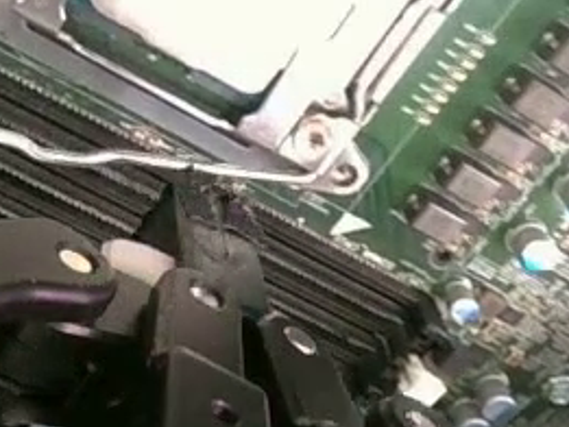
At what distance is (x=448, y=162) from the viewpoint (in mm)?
191

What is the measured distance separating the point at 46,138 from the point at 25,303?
0.088 metres

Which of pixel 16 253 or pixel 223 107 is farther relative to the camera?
pixel 223 107

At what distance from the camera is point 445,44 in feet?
0.587

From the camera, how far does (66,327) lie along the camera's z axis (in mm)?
103

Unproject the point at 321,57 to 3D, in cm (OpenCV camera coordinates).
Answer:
(0.6, -2.9, 17.1)

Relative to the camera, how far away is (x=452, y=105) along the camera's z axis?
0.609 ft

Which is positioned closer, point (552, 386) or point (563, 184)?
point (563, 184)

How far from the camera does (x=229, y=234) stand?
0.147m

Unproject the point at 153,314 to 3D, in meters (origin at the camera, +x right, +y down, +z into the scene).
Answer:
(-0.017, 0.013, 0.110)

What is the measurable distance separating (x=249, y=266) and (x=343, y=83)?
0.051m

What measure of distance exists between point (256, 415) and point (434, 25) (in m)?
0.101

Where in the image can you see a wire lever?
(99, 157)

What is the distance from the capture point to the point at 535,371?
0.733ft

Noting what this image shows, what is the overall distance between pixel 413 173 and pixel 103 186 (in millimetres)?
66

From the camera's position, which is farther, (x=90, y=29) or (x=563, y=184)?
(x=563, y=184)

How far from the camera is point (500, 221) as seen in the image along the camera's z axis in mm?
201

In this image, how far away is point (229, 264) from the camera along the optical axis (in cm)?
13.7
